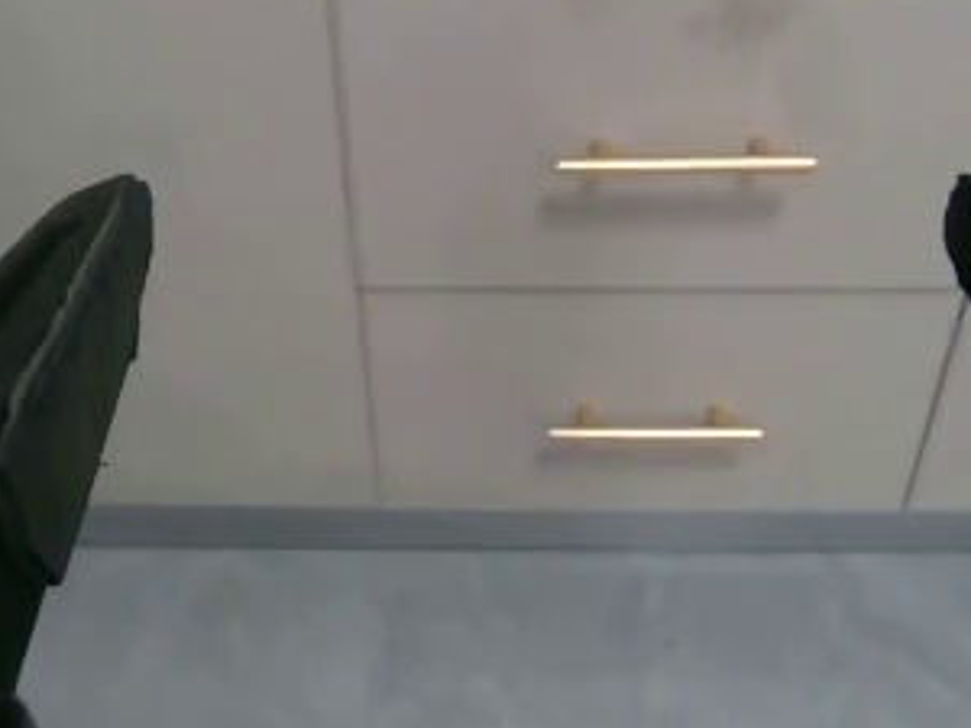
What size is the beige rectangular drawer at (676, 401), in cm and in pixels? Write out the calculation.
Real size ≈ 39.4 cm
Edge pixels: (373, 399), (926, 403)
Size in the image = √((926 - 373)² + (403 - 399)²) = 553 px
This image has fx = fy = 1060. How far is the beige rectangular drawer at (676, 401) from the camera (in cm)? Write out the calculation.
Distance from the camera = focal length · real size / size in the image = 1060 · 39.4 / 553 = 75.5 cm
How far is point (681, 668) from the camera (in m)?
0.800
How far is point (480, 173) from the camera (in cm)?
64.6
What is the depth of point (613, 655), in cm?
81.1
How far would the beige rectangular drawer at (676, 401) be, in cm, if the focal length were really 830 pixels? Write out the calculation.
Distance from the camera = focal length · real size / size in the image = 830 · 39.4 / 553 = 59.1 cm
